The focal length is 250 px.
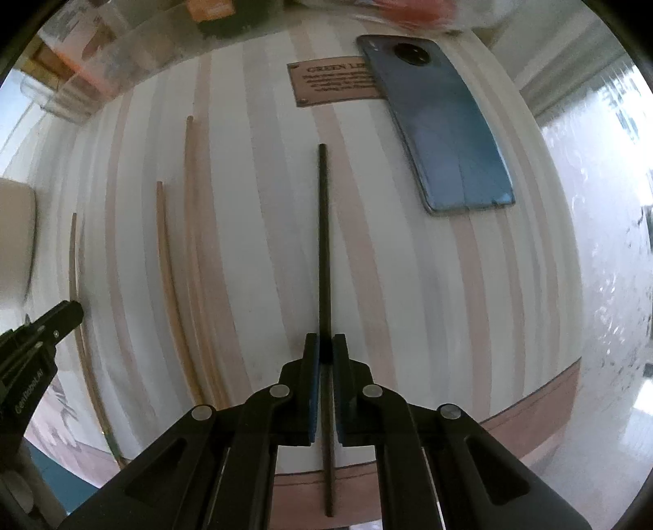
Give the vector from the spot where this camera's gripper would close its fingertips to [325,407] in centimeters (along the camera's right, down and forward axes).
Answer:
(-0.1, 3.8, 0.1)

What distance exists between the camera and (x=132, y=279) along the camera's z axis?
5.43 inches

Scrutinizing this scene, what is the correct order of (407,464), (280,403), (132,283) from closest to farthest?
(407,464) → (280,403) → (132,283)

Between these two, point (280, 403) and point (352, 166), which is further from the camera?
point (352, 166)

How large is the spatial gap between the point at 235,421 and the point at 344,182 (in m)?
0.132

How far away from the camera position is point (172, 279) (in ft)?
0.455

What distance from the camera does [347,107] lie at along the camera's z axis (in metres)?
0.140

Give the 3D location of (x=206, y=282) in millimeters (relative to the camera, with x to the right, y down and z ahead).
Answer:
(-71, 3, 139)

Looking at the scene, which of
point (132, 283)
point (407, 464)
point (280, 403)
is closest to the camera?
point (407, 464)

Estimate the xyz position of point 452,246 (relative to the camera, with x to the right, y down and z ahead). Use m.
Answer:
(0.080, -0.020, 0.141)

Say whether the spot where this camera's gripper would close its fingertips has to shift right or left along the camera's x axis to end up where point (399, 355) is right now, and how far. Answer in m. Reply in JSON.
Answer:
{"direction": "right", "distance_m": 0.044}

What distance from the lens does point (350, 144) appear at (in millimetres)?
140

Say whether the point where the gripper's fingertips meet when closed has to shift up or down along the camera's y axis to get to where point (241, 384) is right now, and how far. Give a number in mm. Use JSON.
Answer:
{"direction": "down", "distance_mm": 30}

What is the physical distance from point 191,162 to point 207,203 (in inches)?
1.42

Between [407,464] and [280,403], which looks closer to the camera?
[407,464]

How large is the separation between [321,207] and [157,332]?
134 mm

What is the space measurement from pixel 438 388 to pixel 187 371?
16.4 cm

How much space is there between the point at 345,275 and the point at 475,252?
8.7 centimetres

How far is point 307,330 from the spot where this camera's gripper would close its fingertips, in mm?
16

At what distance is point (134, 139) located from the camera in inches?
5.43

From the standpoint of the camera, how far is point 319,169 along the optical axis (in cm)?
13.7

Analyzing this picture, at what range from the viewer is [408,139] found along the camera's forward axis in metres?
0.136

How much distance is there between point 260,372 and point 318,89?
192 mm

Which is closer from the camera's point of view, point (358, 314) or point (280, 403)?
point (280, 403)

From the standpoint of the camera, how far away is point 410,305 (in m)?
0.141

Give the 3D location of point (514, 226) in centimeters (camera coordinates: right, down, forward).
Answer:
(13.9, -3.8, 14.2)

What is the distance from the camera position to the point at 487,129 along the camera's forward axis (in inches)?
5.36
